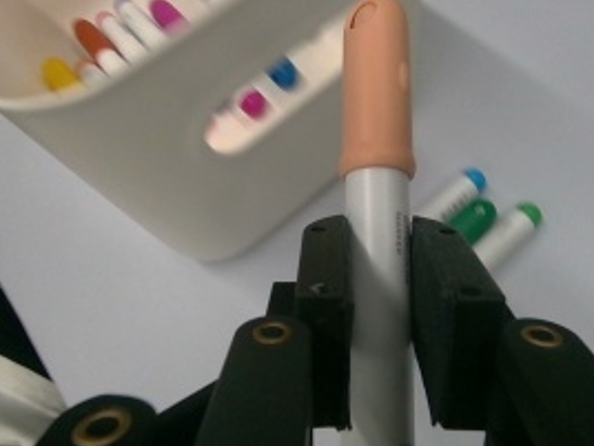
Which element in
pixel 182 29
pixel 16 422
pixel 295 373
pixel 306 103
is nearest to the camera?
pixel 295 373

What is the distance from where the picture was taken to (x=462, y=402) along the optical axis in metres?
0.073

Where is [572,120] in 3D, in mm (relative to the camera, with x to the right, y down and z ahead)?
(158, -58, 263)

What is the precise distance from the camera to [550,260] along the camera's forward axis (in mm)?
233

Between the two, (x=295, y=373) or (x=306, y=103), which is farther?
(x=306, y=103)

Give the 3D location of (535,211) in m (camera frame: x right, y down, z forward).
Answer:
(0.119, -0.006, 0.232)

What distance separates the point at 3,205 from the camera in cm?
31.5

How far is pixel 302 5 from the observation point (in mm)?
156

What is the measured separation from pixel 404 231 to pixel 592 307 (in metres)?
0.178

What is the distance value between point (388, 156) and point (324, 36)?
0.242 m

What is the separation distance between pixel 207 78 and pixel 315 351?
0.349 ft

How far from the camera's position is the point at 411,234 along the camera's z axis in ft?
0.324

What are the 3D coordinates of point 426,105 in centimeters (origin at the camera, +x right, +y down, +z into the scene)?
(7.9, -7.1, 28.6)

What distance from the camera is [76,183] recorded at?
312 mm

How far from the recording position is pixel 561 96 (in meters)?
0.271

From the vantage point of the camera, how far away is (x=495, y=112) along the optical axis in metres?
0.275

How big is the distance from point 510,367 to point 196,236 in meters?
0.182

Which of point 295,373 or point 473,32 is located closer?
point 295,373

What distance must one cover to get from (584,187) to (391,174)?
0.199 meters

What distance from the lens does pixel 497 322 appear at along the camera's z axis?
2.73 inches

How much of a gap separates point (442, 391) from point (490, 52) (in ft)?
0.908

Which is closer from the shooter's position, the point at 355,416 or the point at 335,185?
the point at 355,416

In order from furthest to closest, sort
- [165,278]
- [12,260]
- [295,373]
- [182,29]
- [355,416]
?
[12,260] > [165,278] > [182,29] > [355,416] > [295,373]
